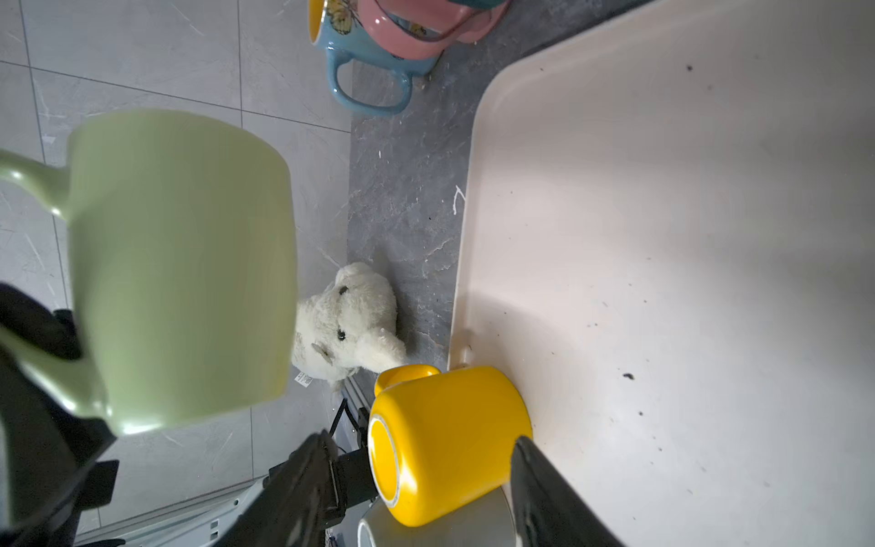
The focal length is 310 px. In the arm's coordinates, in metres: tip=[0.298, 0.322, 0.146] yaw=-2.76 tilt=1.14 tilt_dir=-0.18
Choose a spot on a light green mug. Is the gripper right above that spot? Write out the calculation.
Light green mug: at (168, 194)
Where the gripper would land: (634, 382)
Offset right in the image ≈ -0.046 m
Offset up in the image ≈ 0.076 m
Image right, in the arm's axes = (cos(yaw), sin(yaw)) = (cos(-2.76), sin(-2.76)) = (-0.928, -0.372)
Image up, in the arm's axes = (-sin(yaw), cos(yaw)) = (0.372, -0.928)
Move = offset right · image right + offset up · image up = -0.046 · (-0.928, -0.372) + 0.076 · (0.372, -0.928) = (0.071, -0.053) m
Goal = tip + move = (0.298, 0.322) + (0.071, -0.053) = (0.369, 0.269) m
Distance to move = √(0.071² + (-0.053)²) = 0.089 m
Lined up (within 0.02 m)? 0.089 ≥ 0.02, so no
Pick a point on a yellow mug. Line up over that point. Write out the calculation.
Yellow mug: at (448, 424)
Where the gripper would land: (634, 382)
Offset right in the image ≈ -0.077 m
Offset up in the image ≈ -0.035 m
Image right, in the arm's axes = (cos(yaw), sin(yaw)) = (cos(-2.76), sin(-2.76)) = (-0.928, -0.372)
Image up, in the arm's axes = (-sin(yaw), cos(yaw)) = (0.372, -0.928)
Move = offset right · image right + offset up · image up = -0.077 · (-0.928, -0.372) + (-0.035) · (0.372, -0.928) = (0.058, 0.061) m
Goal = tip + move = (0.298, 0.322) + (0.058, 0.061) = (0.356, 0.383) m
Distance to move = √(0.058² + 0.061²) = 0.084 m
Lined up to begin with (within 0.02 m)? 0.084 ≥ 0.02, so no
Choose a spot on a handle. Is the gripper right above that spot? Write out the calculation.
Handle: at (338, 58)
Where the gripper would land: (634, 382)
Offset right in the image ≈ -0.185 m
Offset up in the image ≈ 0.240 m
Image right, in the arm's axes = (cos(yaw), sin(yaw)) = (cos(-2.76), sin(-2.76)) = (-0.928, -0.372)
Image up, in the arm's axes = (-sin(yaw), cos(yaw)) = (0.372, -0.928)
Move = offset right · image right + offset up · image up = -0.185 · (-0.928, -0.372) + 0.240 · (0.372, -0.928) = (0.261, -0.154) m
Goal = tip + move = (0.298, 0.322) + (0.261, -0.154) = (0.559, 0.168) m
Distance to move = √(0.261² + (-0.154)²) = 0.303 m
Lined up (within 0.02 m)? 0.303 ≥ 0.02, so no
